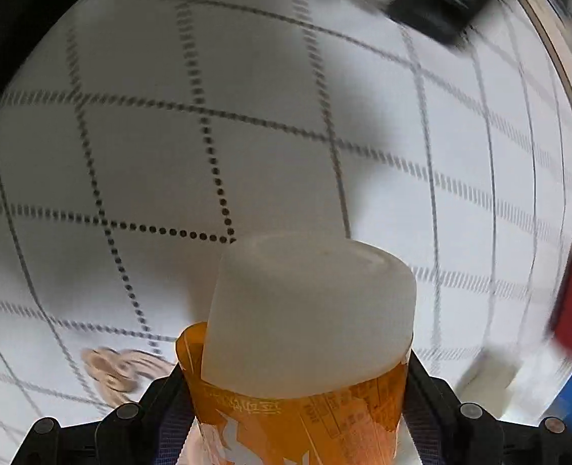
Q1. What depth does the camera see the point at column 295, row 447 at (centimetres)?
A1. 7.0 centimetres

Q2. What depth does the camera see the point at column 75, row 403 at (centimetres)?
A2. 14.0 centimetres

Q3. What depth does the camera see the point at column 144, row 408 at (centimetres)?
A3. 7.2 centimetres

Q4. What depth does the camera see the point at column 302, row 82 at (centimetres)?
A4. 13.7 centimetres

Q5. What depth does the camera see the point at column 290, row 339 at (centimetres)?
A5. 7.9 centimetres

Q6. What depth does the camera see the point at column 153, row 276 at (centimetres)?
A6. 13.9 centimetres

